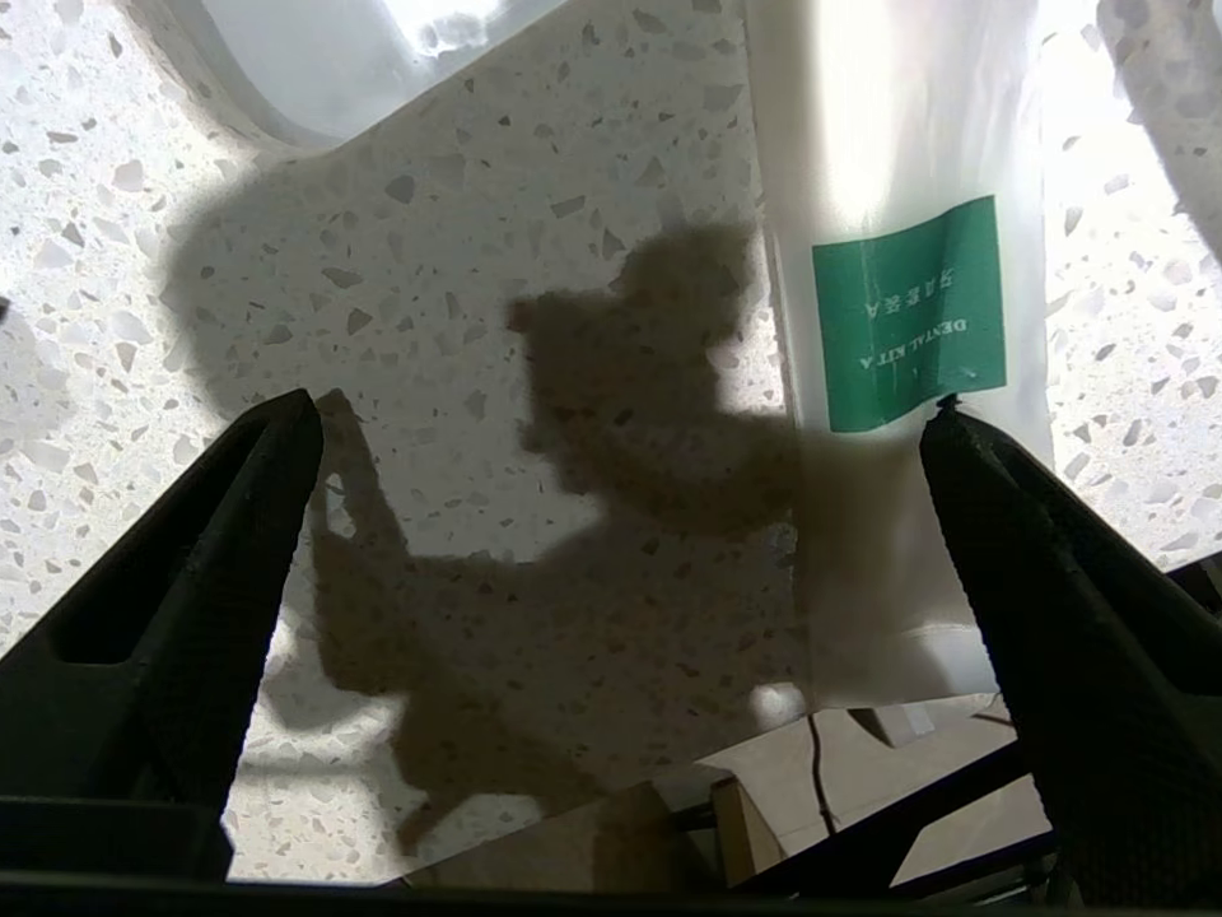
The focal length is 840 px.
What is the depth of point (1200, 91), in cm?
11.2
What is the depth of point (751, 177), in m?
0.120
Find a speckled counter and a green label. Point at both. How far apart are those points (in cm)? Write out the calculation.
Speckled counter: pixel (455, 192), depth ≈ 12.3 cm
Green label: pixel (909, 312), depth ≈ 12.0 cm
Gap across the image ≈ 6.9 cm
Depth gap = 12.3 - 12.0 = 0.3 cm
Distance = sqrt(gap across the image^2 + depth gap^2) = sqrt(6.9^2 + 0.3^2) = 6.9 cm
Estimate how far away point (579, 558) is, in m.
0.147
